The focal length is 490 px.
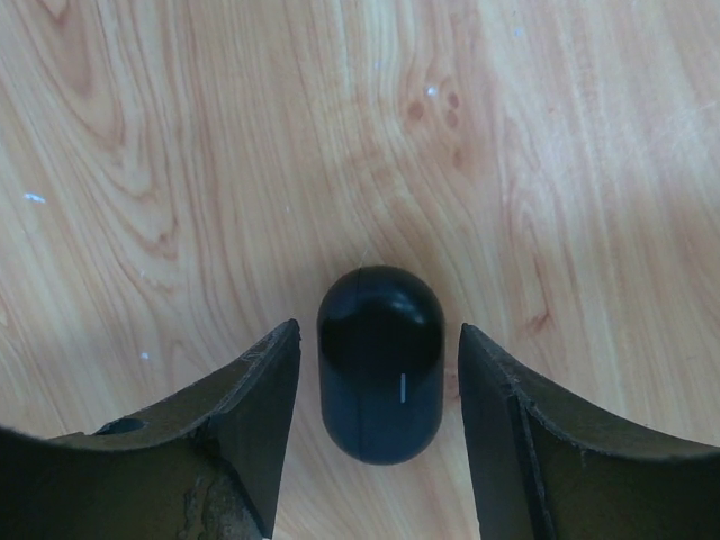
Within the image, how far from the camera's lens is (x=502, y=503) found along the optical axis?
0.093 metres

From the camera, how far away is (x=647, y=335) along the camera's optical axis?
0.156 meters

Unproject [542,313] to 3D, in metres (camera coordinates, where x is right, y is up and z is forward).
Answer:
(0.061, -0.014, 0.158)

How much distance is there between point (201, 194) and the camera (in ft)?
0.524

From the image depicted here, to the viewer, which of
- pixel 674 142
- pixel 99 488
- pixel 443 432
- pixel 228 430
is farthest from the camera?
pixel 443 432

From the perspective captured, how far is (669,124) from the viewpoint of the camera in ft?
0.447

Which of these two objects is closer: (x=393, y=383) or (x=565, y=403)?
(x=565, y=403)

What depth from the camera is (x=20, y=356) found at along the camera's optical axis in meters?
0.187

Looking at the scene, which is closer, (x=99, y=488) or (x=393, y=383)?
(x=99, y=488)

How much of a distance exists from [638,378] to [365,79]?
0.437 feet

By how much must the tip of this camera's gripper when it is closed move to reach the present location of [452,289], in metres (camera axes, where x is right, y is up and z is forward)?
(0.025, 0.012, 0.010)

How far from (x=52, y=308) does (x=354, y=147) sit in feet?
0.408

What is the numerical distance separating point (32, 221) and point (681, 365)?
22.5cm

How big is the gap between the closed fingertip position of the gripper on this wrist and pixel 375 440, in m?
0.034

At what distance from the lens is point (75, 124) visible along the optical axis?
0.158 metres

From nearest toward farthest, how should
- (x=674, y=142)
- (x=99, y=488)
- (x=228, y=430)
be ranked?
(x=99, y=488)
(x=228, y=430)
(x=674, y=142)

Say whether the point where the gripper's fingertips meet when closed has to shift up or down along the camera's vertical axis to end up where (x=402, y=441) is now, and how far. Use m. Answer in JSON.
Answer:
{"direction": "down", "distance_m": 0.035}

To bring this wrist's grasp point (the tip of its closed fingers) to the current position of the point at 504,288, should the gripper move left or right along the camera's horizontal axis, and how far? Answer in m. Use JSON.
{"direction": "right", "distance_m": 0.041}

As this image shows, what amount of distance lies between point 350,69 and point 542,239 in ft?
0.256

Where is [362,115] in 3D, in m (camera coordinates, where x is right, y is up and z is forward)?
(0.001, 0.046, 0.146)

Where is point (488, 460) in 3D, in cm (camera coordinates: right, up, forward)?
(2.8, -4.2, 10.5)

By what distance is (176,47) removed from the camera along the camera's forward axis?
0.483 ft

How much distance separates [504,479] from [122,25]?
0.525 feet

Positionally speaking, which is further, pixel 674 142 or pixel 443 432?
pixel 443 432

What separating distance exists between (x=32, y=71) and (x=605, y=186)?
0.590 ft

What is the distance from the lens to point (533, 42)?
0.442 feet

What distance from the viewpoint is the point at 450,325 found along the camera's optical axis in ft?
0.534
